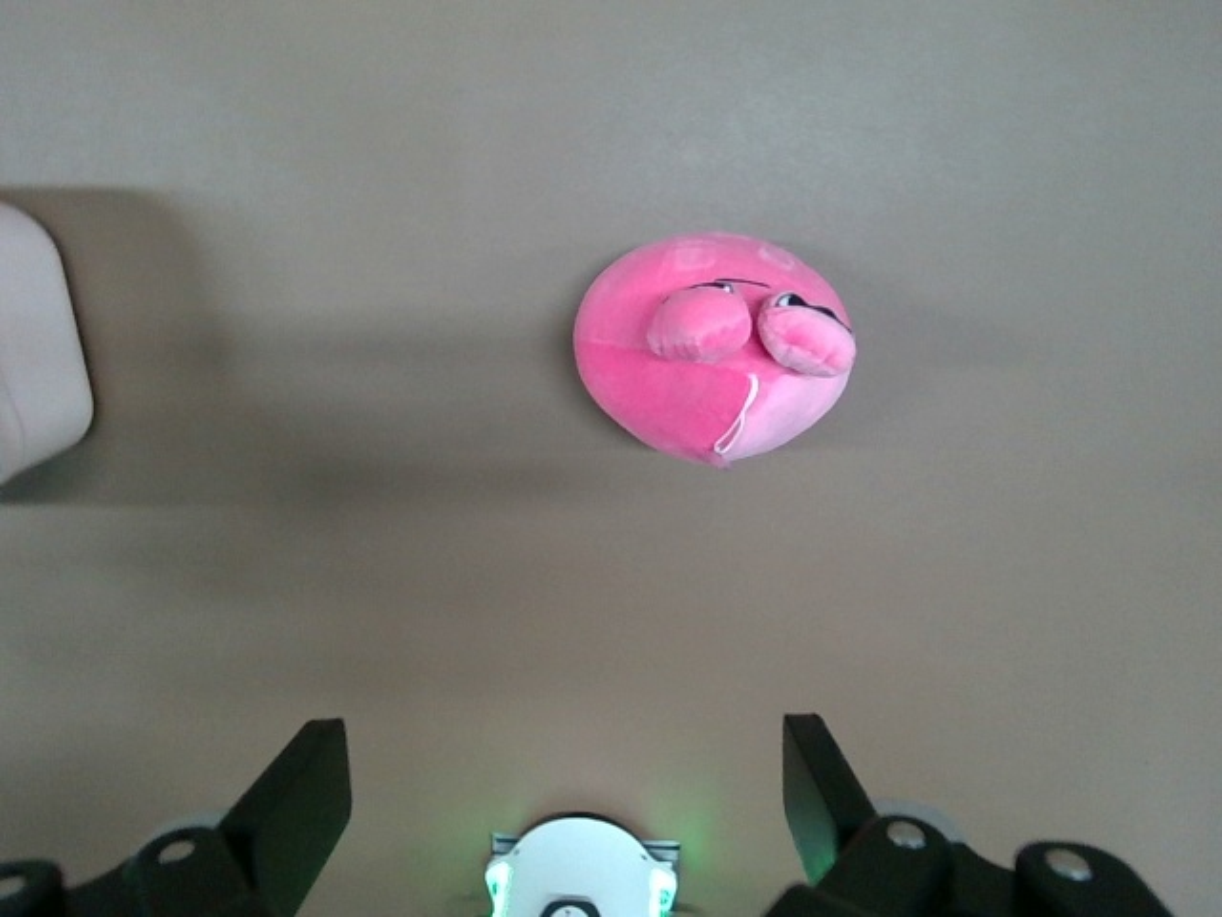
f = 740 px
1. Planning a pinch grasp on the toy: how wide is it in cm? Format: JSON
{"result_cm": 16.4}
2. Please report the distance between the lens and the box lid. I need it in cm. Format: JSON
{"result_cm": 52.6}
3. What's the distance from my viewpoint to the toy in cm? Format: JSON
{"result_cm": 43.7}
